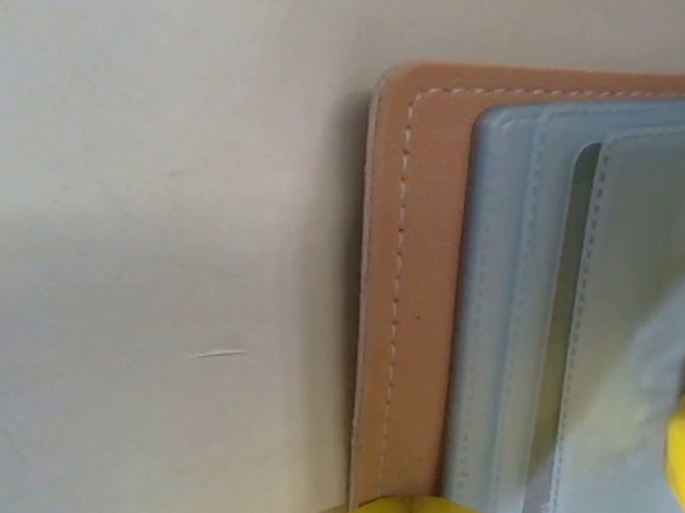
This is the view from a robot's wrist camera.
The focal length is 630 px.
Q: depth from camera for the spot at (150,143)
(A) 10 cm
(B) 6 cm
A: B
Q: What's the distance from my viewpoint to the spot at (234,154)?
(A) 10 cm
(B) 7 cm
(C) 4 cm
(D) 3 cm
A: B
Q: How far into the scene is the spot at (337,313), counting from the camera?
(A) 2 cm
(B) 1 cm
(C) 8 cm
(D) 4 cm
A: C
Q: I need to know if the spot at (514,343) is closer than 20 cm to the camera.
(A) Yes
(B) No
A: A
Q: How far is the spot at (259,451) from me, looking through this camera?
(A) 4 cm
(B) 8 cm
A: B
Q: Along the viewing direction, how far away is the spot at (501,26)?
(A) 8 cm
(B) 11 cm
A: A
